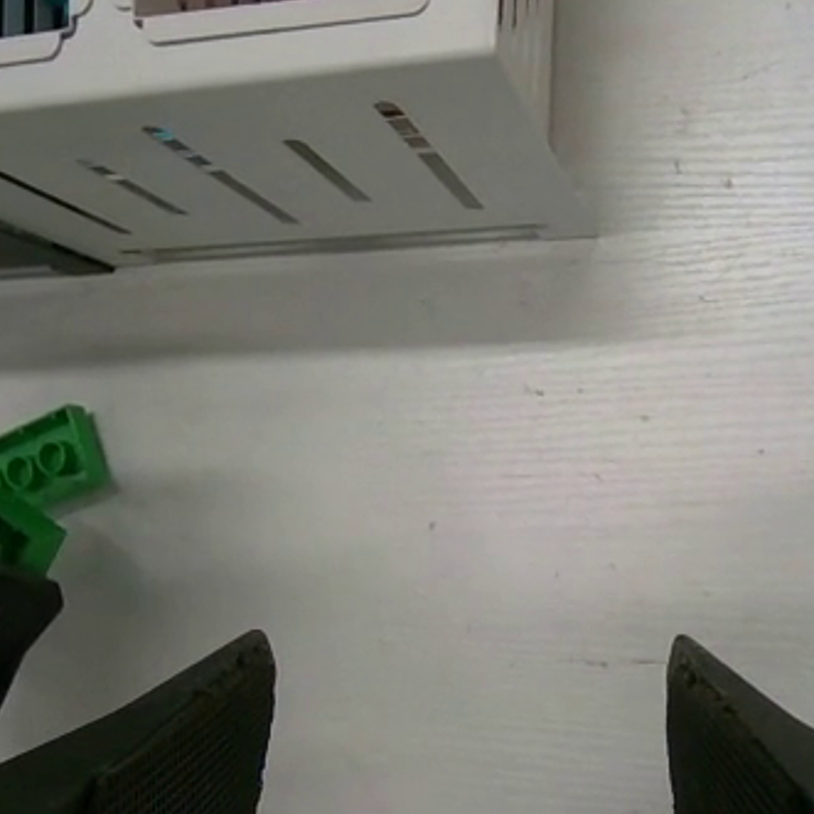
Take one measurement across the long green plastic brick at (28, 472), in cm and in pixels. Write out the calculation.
True size ≈ 3.1 cm
Endpoints: (14, 432), (40, 506)
Size in pixels = √((40 − 14)² + (506 − 432)²) = 78 px
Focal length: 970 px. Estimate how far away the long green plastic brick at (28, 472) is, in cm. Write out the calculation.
Distance = focal length × true size ÷ size in pixels = 970 × 3.1 ÷ 78 = 38.6 cm
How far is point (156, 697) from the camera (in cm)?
11.3
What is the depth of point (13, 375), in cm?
38.4
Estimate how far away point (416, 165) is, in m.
0.26
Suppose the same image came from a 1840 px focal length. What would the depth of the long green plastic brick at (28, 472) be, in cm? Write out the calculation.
Distance = focal length × true size ÷ size in pixels = 1840 × 3.1 ÷ 78 = 73.1 cm
